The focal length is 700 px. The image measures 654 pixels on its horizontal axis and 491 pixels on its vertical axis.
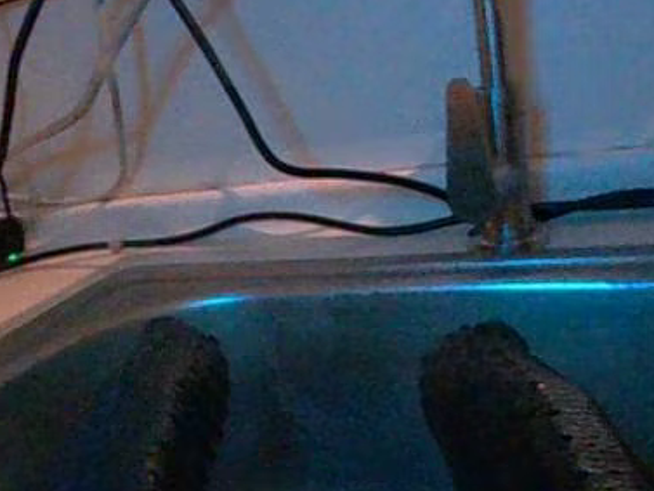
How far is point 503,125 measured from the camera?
1.234 feet

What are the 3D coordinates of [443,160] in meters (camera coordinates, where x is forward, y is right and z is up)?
(0.458, 0.074, 0.054)

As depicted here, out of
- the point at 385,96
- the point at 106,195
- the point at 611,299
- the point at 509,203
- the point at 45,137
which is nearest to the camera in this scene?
the point at 611,299

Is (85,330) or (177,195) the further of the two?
(177,195)

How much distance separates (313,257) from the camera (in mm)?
463

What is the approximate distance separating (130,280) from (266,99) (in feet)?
0.512

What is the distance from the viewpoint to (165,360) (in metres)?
0.086

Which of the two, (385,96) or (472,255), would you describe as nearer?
(472,255)

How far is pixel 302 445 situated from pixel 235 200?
0.190 meters

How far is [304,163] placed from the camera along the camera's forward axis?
1.614 ft

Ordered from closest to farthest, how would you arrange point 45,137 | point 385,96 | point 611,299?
1. point 611,299
2. point 385,96
3. point 45,137

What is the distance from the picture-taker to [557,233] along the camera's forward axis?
41.1 centimetres

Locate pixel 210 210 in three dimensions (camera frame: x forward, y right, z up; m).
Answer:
(0.529, -0.090, 0.026)

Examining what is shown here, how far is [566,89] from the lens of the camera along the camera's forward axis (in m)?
0.421

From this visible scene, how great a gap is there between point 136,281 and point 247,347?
10.1 cm

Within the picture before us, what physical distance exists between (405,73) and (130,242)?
10.02 inches

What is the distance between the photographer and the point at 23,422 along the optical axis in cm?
36.7

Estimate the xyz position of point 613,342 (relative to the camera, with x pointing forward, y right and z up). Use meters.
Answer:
(0.348, 0.141, -0.048)

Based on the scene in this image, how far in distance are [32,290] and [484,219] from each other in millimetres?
327

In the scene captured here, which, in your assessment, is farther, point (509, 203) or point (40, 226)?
point (40, 226)

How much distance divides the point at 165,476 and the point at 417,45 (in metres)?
0.399

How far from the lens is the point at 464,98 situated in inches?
14.11

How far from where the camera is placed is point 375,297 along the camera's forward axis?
15.65 inches
